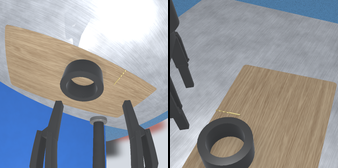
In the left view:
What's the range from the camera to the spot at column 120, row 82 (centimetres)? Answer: 26.8 centimetres
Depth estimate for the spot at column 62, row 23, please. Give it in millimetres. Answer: 164 millimetres
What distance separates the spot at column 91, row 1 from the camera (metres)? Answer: 0.129 metres
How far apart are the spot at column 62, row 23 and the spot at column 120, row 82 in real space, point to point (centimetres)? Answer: 22.3 centimetres
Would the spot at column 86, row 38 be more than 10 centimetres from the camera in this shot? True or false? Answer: True
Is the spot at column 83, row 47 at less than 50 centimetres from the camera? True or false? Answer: True
